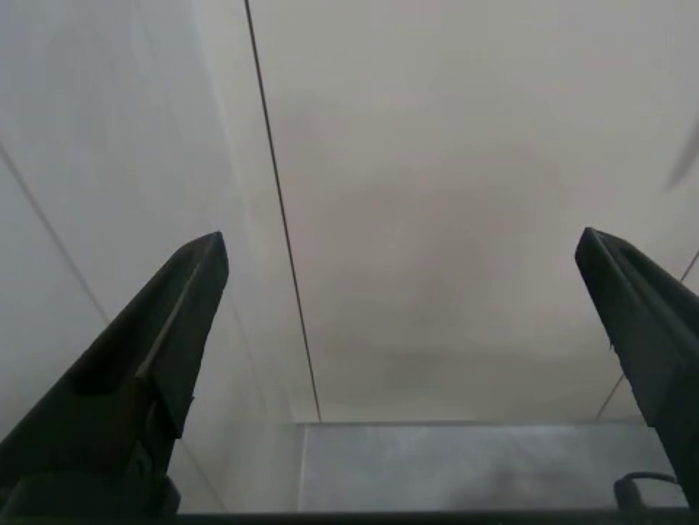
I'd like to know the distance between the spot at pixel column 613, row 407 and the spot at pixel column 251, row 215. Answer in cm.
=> 60.9 centimetres or so.
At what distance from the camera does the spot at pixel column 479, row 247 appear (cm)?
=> Its depth is about 46.7 centimetres.
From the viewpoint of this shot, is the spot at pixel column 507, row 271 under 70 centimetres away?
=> Yes
